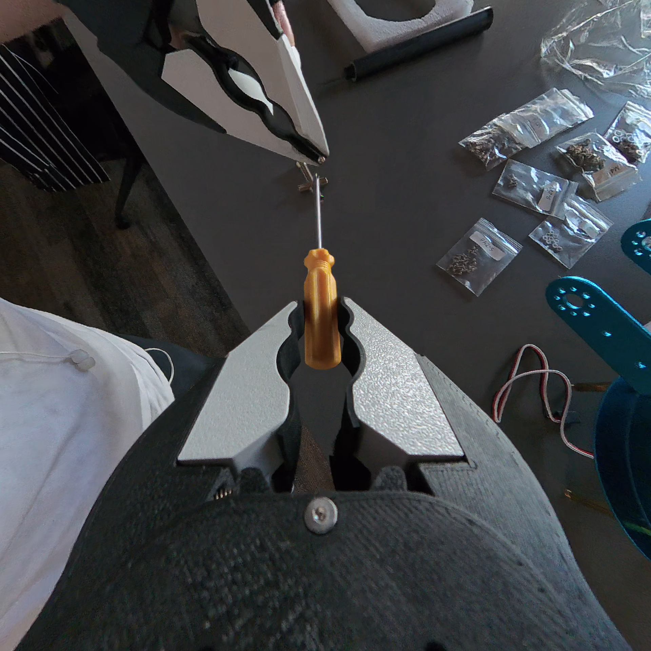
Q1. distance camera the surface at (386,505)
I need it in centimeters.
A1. It's 5.1cm away.

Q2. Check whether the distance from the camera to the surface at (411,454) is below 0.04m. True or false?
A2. false

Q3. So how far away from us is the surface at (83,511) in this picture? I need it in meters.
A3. Roughly 0.198m from the viewpoint.

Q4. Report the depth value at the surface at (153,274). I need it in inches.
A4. Around 55.4in.

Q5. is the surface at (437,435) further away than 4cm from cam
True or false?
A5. true

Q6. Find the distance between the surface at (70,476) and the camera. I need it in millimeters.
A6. That's 195mm.

